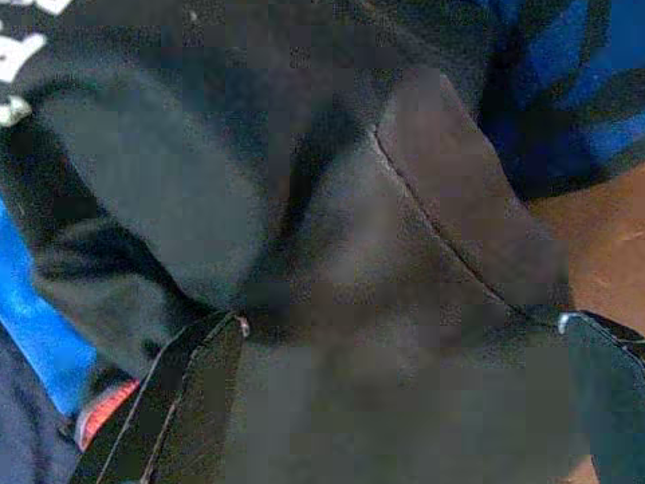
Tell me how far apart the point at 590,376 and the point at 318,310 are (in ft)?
0.177

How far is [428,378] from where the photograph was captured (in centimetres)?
12.1

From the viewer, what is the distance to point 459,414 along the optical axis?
0.411ft

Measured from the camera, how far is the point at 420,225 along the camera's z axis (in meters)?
0.104

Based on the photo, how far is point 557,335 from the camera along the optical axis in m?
0.112

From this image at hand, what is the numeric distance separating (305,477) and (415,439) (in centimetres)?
2.9

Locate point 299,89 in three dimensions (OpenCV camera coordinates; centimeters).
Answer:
(-0.4, -2.9, 10.6)

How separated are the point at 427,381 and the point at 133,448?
7.0 cm

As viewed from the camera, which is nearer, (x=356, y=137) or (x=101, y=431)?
(x=101, y=431)

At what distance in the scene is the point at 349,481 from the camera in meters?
0.136

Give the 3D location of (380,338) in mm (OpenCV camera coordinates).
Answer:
(12, 21, 116)

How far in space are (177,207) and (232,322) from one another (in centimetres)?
3.1

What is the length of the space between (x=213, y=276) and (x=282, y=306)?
0.016 m

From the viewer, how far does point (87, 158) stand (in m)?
0.131

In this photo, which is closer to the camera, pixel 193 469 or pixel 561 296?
pixel 193 469

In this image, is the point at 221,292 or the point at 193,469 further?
the point at 221,292

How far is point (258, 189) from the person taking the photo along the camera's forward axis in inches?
4.05

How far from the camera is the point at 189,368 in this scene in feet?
0.277

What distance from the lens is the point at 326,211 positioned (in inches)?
4.20

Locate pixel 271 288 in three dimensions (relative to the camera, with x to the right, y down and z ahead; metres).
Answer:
(-0.010, 0.010, 0.115)

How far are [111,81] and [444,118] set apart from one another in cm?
6.6
